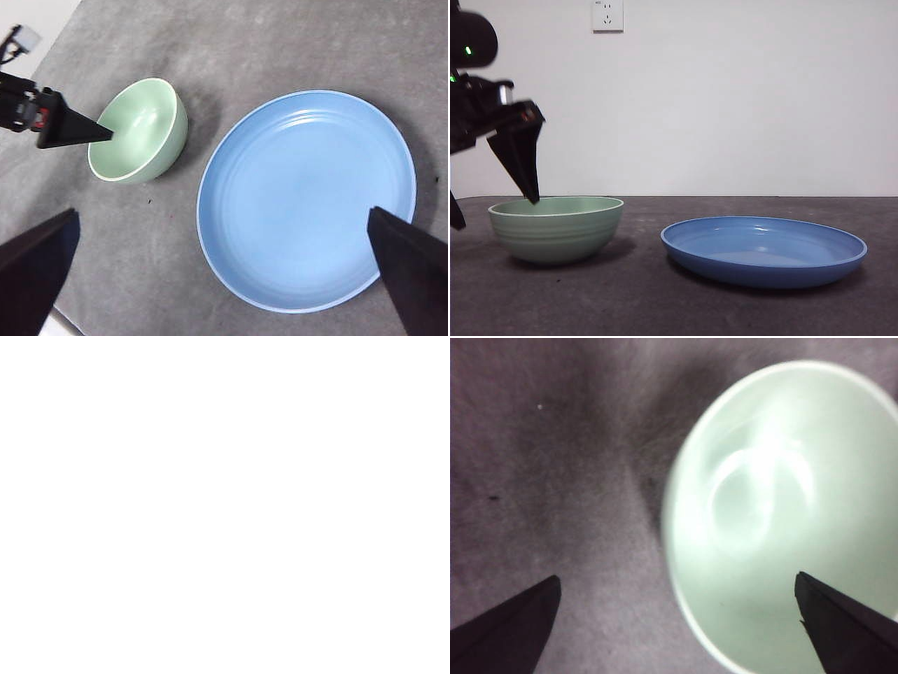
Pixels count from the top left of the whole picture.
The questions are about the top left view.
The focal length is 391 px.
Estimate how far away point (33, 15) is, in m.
1.495
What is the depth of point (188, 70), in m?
0.542
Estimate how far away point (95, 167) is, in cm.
46.5
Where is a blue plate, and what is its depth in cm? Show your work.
Position in the image: (309, 201)
Edges: (244, 300), (364, 100)
Size in pixels = √((364 - 244)² + (300 - 100)²) = 233 px
True size ≈ 19.5 cm
Distance = focal length × true size / size in pixels = 391 × 19.5 / 233 = 32.7 cm
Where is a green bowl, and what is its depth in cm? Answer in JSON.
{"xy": [140, 131], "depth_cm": 53.2}
